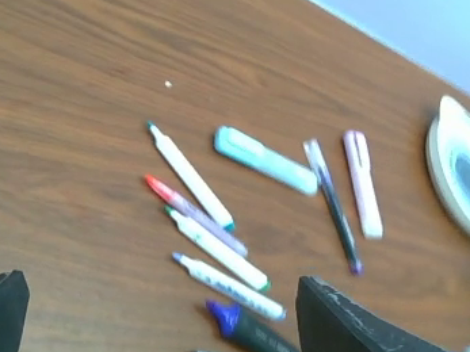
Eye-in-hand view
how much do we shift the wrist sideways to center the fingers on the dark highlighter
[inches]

1.9 inches right.

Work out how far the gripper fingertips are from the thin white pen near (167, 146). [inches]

11.3 inches.

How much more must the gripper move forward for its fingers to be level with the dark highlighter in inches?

4.4 inches.

